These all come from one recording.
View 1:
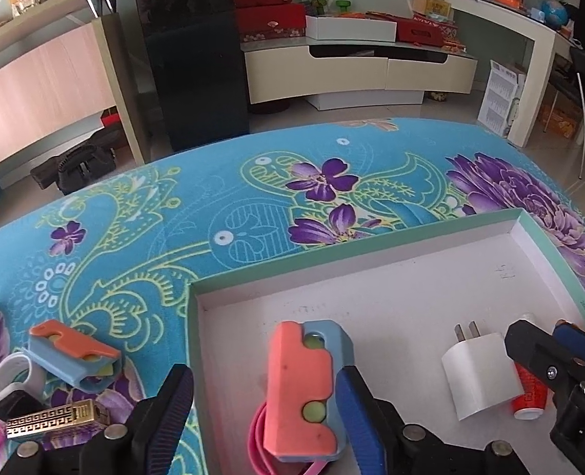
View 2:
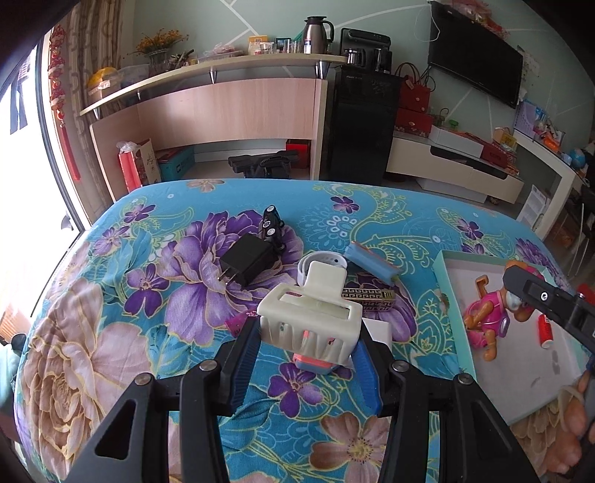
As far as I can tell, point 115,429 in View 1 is 0.063 metres from the camera.
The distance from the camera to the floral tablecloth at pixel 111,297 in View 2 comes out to 0.207 metres.
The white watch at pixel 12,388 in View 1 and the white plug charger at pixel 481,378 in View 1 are 0.288 metres apart.
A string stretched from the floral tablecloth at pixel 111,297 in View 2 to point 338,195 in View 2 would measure 0.373 metres.
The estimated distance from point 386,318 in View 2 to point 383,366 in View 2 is 0.162 metres.
